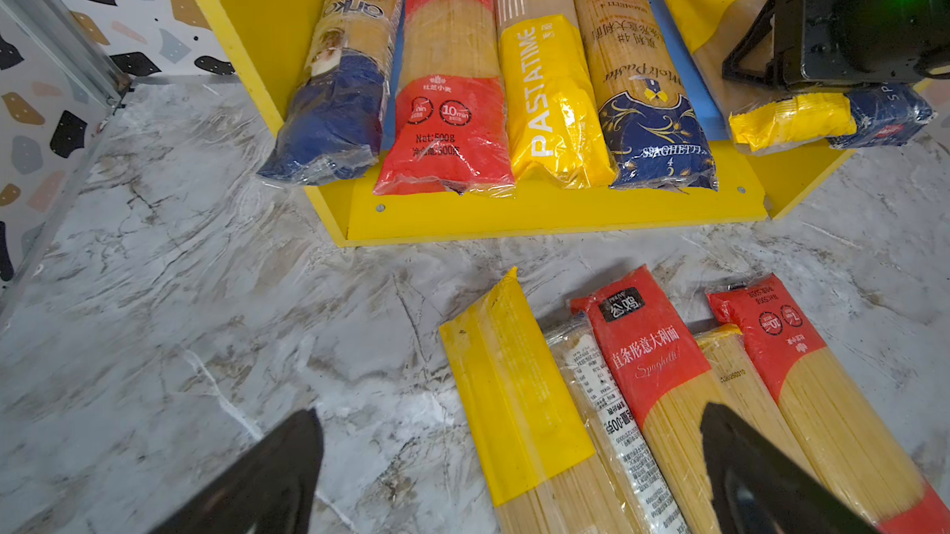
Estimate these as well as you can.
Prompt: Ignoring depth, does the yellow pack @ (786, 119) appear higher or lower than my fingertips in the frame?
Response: Higher.

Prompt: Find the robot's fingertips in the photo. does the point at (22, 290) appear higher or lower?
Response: Higher.

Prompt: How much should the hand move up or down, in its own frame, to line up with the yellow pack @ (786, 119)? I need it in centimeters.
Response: Up by 2.5 cm.

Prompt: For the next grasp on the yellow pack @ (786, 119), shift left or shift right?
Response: Right.

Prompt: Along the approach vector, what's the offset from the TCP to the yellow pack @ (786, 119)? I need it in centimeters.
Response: Around 20.9 cm.

